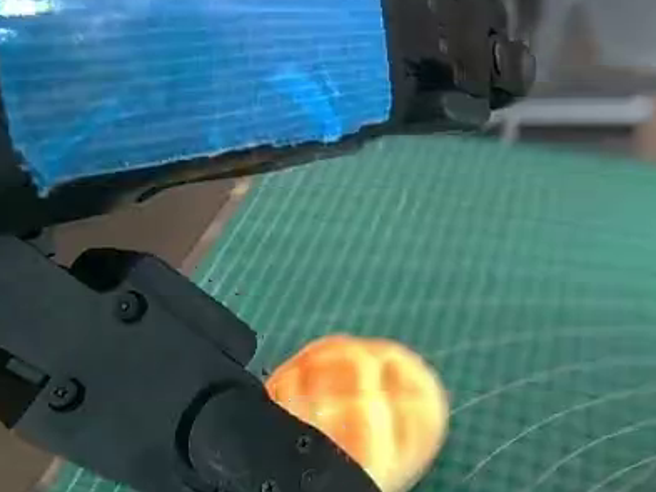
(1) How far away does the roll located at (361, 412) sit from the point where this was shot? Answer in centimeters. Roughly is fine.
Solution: Roughly 25 centimeters.
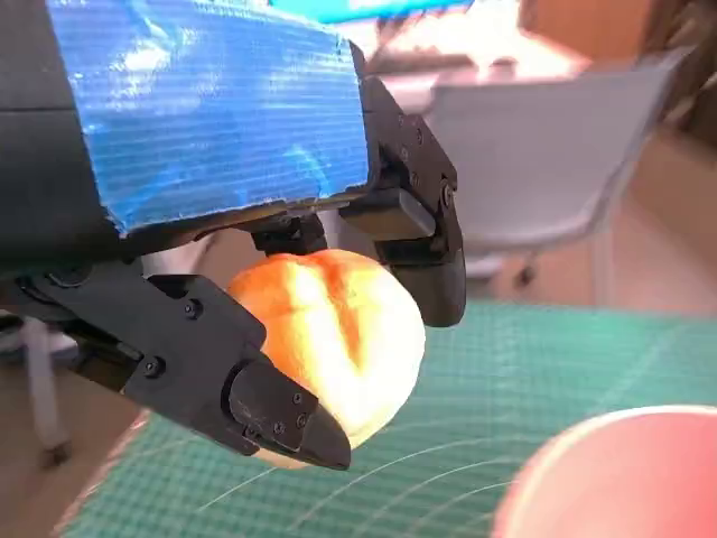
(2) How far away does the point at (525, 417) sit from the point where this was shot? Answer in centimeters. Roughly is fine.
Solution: Roughly 30 centimeters.
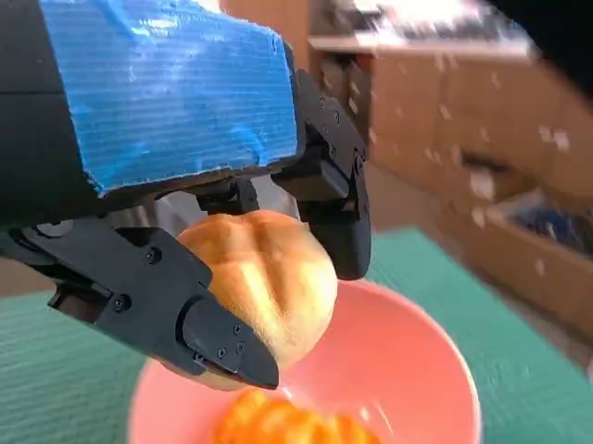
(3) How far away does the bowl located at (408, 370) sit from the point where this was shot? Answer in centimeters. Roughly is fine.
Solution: Roughly 26 centimeters.
